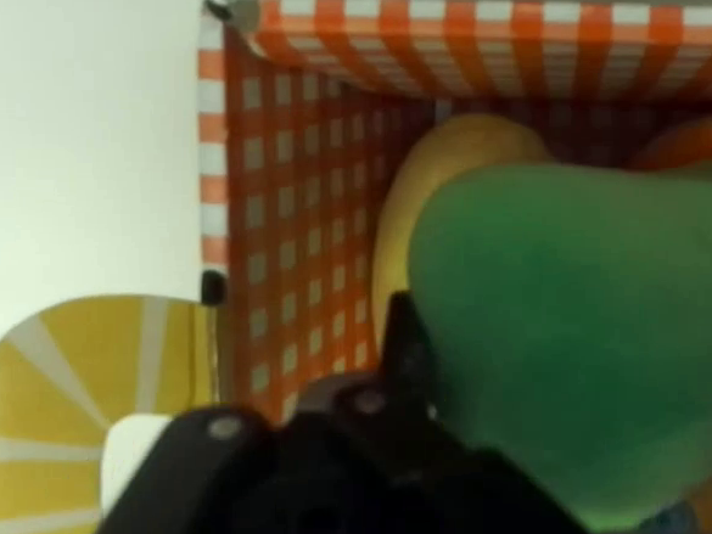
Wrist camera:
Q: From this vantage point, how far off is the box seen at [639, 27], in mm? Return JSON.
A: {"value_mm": 128}
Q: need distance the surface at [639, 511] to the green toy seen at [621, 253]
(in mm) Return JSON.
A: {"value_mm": 42}
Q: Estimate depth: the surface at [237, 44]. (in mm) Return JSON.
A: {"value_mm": 149}
